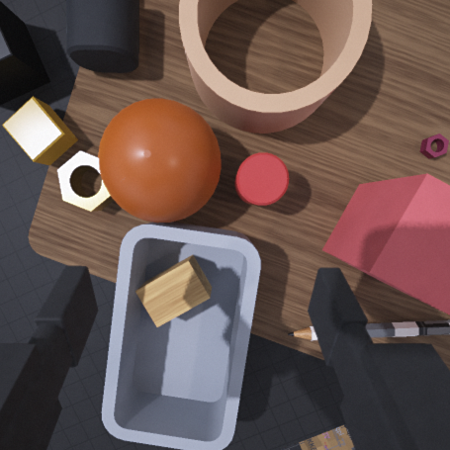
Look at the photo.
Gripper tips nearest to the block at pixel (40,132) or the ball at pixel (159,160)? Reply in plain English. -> Between the block at pixel (40,132) and the ball at pixel (159,160), the end effector is closest to the ball.
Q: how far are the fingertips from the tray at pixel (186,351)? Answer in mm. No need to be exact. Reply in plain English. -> The tray at pixel (186,351) sits 114 mm from the gripper's fingertips.
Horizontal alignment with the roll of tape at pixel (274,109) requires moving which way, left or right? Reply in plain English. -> Relative to my fingers, the roll of tape at pixel (274,109) is on my right.
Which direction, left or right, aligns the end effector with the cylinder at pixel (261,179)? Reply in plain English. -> The side of the gripper that the cylinder at pixel (261,179) is on is the right.
